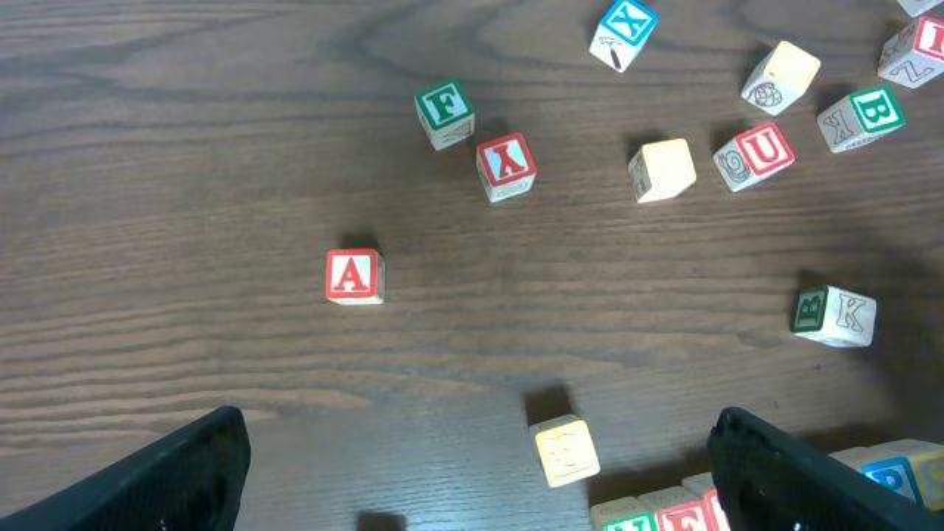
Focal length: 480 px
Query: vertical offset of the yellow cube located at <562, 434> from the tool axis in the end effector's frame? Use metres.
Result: Go 0.134 metres down.
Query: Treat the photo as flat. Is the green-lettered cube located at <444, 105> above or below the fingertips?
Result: The green-lettered cube located at <444, 105> appears above the fingertips in the photo.
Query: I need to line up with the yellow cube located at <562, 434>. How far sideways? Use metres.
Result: Probably 0.050 metres to the right.
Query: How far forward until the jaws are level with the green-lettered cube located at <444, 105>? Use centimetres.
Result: Looks like 25.3 centimetres.
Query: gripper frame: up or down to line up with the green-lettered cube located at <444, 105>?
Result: You'd move up.
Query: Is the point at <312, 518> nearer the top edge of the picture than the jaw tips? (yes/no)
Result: No.
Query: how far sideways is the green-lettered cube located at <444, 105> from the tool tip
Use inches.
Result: It's 0.8 inches to the left.
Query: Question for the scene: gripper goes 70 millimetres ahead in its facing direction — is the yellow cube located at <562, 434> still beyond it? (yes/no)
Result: yes
